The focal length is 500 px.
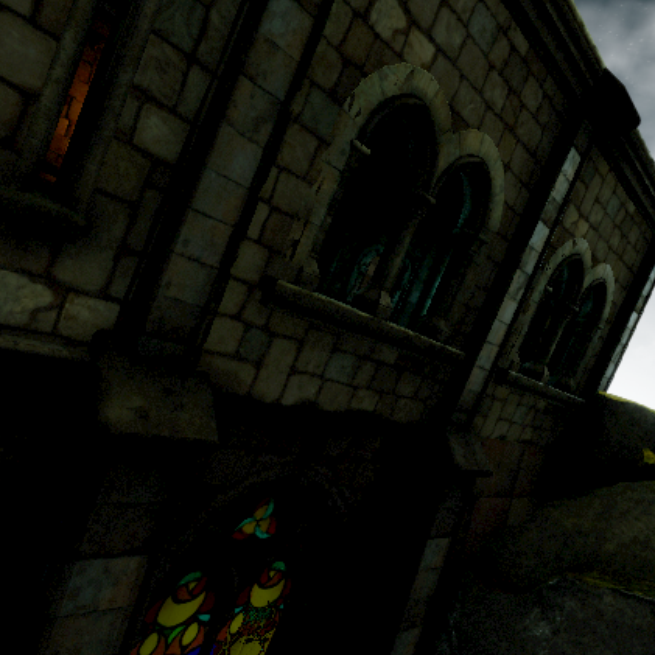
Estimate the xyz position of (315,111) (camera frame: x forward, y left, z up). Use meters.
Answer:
(3.58, 0.08, 1.54)

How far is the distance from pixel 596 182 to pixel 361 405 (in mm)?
4404

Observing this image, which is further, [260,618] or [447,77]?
[260,618]

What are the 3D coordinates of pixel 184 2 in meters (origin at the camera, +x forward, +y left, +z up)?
(2.99, 0.83, 1.90)

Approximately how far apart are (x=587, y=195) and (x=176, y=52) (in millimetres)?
5382

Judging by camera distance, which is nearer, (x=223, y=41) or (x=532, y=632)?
(x=223, y=41)

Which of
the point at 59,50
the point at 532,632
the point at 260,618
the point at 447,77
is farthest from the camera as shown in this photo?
the point at 260,618

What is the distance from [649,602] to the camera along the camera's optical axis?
5148 millimetres

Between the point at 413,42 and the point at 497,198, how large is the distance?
189cm

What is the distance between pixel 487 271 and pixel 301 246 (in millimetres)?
2580

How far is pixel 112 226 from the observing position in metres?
3.13

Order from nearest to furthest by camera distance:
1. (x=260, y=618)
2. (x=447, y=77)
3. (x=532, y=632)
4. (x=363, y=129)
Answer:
(x=363, y=129) → (x=447, y=77) → (x=532, y=632) → (x=260, y=618)

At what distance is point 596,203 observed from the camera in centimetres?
655

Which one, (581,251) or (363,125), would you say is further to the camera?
(581,251)

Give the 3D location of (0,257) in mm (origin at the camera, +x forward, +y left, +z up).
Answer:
(2836, 1797, 386)

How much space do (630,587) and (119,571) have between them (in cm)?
543

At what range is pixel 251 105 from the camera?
10.9 feet

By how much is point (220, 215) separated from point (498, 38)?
3.11 meters

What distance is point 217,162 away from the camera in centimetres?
330

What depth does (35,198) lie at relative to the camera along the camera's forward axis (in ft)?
9.28

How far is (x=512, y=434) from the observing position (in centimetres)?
717

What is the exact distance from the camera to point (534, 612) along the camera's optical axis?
19.0 feet

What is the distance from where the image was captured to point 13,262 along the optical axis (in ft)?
9.44
